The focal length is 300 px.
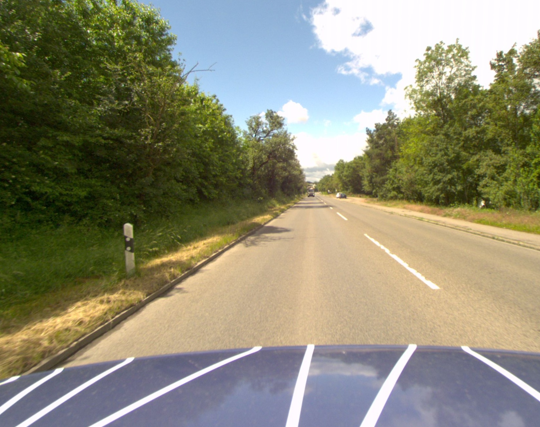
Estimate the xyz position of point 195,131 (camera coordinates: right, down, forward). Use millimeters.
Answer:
(-3793, -4345, 16411)

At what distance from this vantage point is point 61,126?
29.2ft

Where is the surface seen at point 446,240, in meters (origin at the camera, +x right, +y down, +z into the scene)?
(6.05, 0.95, 9.57)

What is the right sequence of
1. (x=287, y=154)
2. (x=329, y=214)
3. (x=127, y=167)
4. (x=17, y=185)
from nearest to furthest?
(x=17, y=185) → (x=127, y=167) → (x=329, y=214) → (x=287, y=154)

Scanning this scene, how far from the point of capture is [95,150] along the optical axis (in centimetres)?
1014

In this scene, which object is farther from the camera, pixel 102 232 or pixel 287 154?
pixel 287 154

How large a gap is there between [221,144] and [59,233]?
43.0 feet

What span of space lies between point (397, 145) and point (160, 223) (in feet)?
109

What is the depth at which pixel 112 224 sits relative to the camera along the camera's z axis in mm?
9800

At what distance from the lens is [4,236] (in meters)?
7.95

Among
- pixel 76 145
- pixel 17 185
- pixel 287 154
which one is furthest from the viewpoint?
pixel 287 154

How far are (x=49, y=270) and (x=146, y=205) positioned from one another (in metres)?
5.20

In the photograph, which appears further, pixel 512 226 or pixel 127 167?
pixel 512 226

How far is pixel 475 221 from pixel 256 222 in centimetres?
1119

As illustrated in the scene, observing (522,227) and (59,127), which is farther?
(522,227)

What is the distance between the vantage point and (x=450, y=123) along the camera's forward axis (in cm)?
2445

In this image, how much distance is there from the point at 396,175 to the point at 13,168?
3296cm

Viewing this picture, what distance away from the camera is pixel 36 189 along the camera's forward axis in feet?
27.7

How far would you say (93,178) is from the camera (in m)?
10.1

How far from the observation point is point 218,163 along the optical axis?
19.3m

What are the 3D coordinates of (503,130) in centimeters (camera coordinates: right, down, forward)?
(1593, -560, 1811)

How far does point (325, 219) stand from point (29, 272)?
1361 centimetres

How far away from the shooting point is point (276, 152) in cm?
2969
